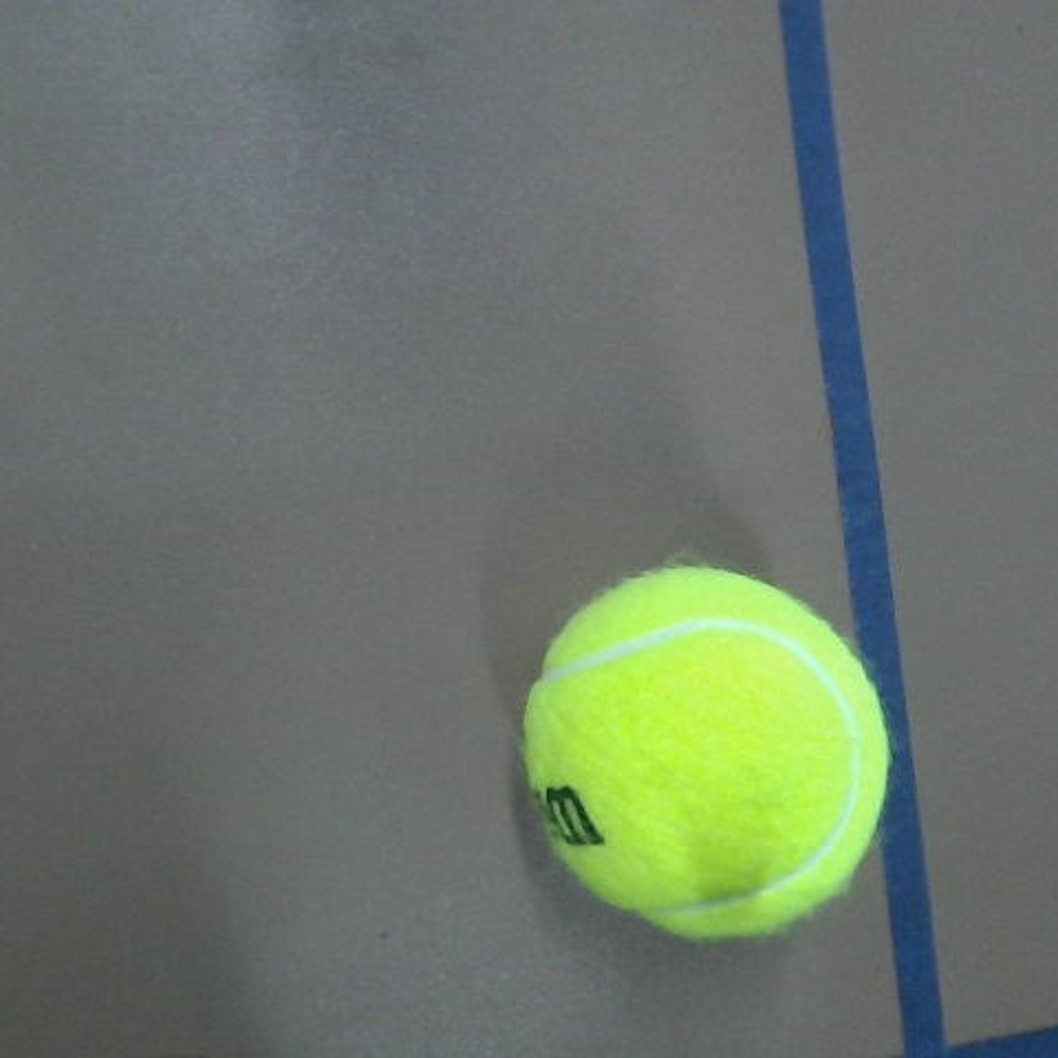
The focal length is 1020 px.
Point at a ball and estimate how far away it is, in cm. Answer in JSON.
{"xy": [708, 739], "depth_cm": 16.9}
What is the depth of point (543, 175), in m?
0.228
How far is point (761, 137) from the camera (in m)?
0.231
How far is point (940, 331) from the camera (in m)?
0.235
